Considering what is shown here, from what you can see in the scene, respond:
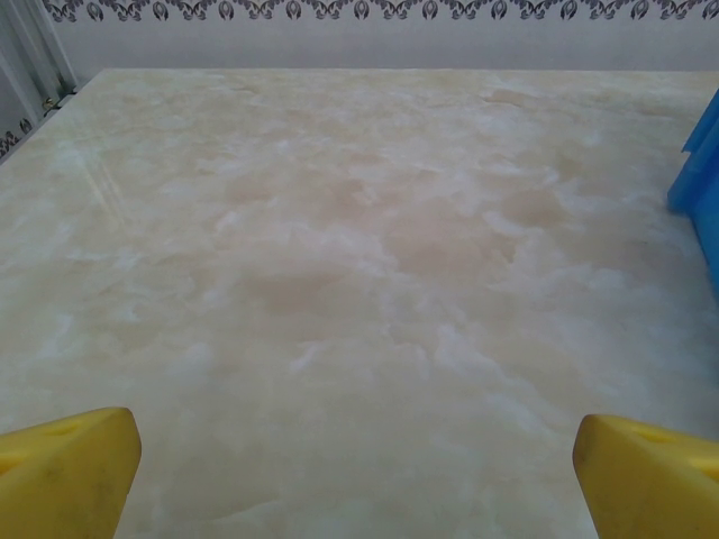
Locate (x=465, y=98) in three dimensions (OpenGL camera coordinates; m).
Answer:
(0.092, 0.142, -0.357)

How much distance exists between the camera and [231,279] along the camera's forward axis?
0.224 m

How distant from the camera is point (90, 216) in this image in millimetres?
262

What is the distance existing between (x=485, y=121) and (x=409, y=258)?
0.161m

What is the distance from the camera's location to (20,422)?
0.173 metres

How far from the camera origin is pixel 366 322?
20.4cm

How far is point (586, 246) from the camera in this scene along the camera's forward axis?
0.237 metres

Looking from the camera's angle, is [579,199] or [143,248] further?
[579,199]

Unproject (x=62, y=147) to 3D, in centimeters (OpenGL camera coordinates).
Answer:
(-20.9, 9.1, -31.6)

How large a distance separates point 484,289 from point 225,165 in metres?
0.187

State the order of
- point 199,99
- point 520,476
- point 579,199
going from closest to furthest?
point 520,476
point 579,199
point 199,99

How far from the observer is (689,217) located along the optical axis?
25.1 cm

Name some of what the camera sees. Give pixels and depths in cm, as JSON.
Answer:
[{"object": "bin", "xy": [702, 168], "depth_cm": 23.1}]

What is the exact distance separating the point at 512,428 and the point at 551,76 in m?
0.334

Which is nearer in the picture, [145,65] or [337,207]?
[337,207]

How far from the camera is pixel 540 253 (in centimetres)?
23.4

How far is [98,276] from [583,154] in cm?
30.9

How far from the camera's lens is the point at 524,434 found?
6.57 inches
